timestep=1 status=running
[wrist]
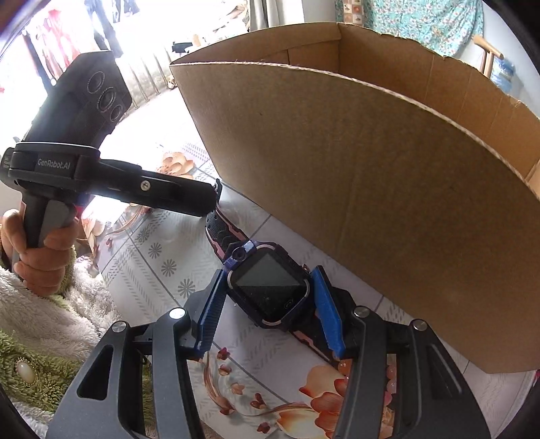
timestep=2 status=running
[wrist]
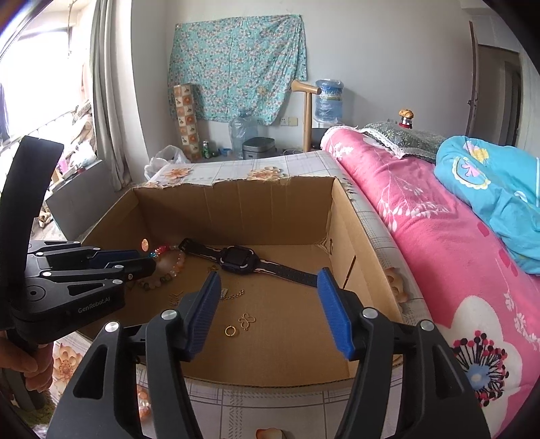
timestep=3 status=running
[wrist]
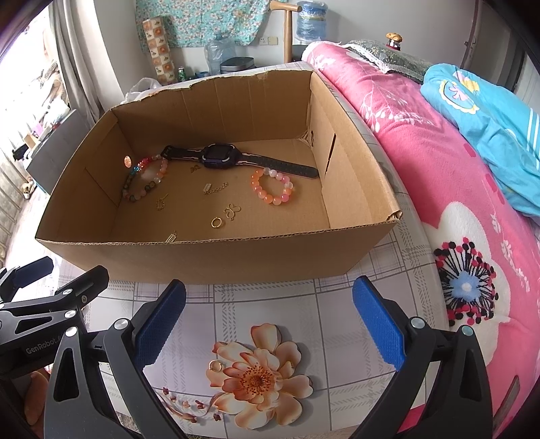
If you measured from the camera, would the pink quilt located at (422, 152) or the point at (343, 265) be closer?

the point at (343, 265)

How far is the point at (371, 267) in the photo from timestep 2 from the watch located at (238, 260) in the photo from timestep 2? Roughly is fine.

~182 millimetres

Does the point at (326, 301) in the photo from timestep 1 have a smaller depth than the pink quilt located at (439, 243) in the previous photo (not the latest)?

yes

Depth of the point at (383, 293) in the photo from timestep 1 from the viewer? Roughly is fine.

~126 millimetres

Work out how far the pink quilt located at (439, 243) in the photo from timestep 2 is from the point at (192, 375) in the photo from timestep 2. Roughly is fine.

~387 millimetres

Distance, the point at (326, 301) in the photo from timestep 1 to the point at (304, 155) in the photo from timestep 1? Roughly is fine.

~69 millimetres

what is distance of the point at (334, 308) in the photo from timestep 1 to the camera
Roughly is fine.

~85 millimetres

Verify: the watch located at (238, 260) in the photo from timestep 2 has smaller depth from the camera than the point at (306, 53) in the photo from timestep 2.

yes

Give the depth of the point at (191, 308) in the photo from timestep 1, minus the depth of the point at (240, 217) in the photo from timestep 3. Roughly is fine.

-148 millimetres

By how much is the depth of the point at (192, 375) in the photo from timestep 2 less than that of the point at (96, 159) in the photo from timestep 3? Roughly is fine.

32 millimetres

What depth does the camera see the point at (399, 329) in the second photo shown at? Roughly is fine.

~66 millimetres

